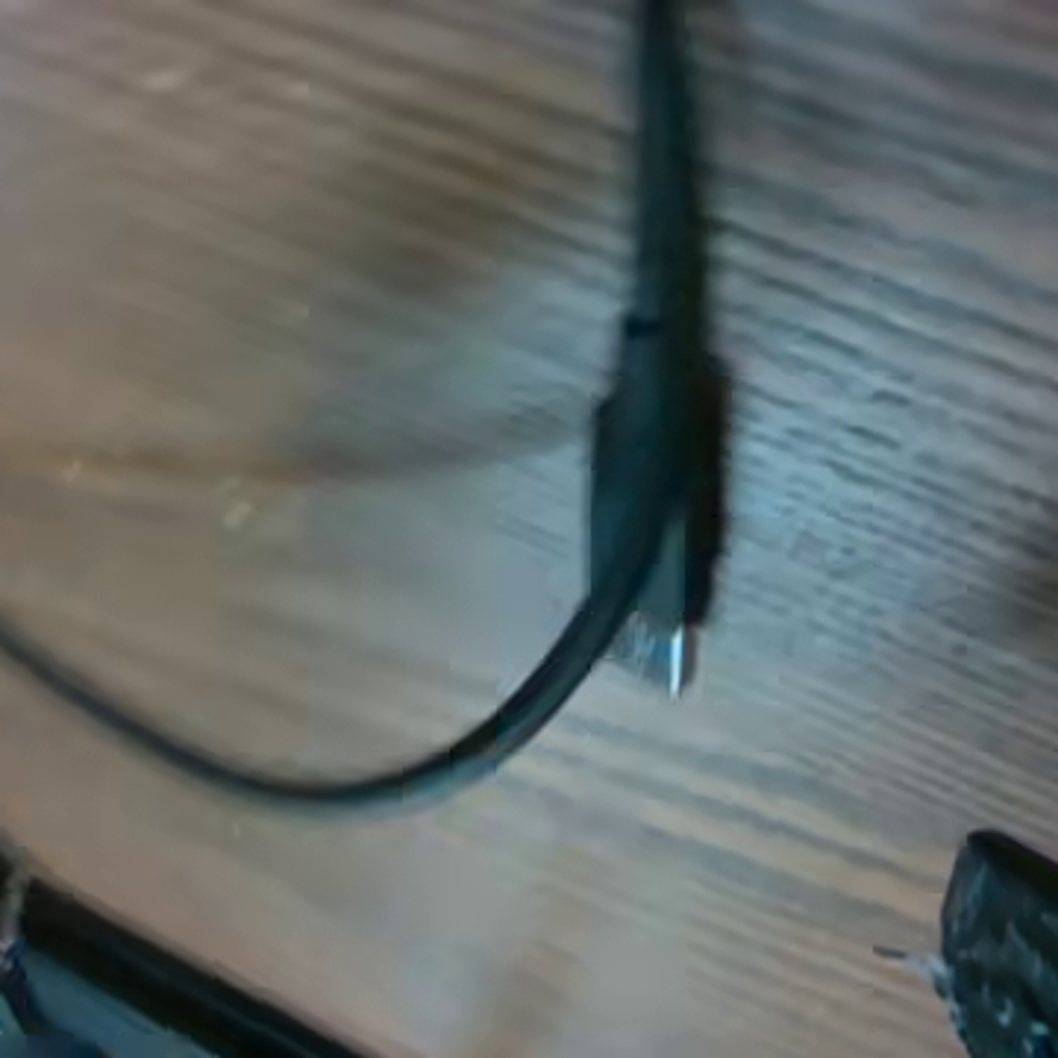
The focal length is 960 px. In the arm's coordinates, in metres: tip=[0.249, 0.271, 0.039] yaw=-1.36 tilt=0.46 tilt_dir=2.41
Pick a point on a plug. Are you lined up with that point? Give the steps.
Plug: pixel (659, 483)
Where the gripper would land: (607, 604)
Offset right in the picture ≈ 0.005 m
Offset up in the picture ≈ 0.022 m
Picture right, in the arm's axes = (cos(yaw), sin(yaw)) = (cos(-1.36), sin(-1.36)) = (0.209, -0.978)
Picture up, in the arm's axes = (-sin(yaw), cos(yaw)) = (0.978, 0.209)
Move = offset right * picture right + offset up * picture up = 0.005 * (0.209, -0.978) + 0.022 * (0.978, 0.209) = (0.023, 0.000) m
New position = tip + move = (0.249, 0.271) + (0.023, 0.000) = (0.272, 0.271) m
Length of the move = sqrt(0.023^2 + 0.000^2) = 0.023 m
Lined up (within 0.02 m)? 0.023 >= 0.02, so no
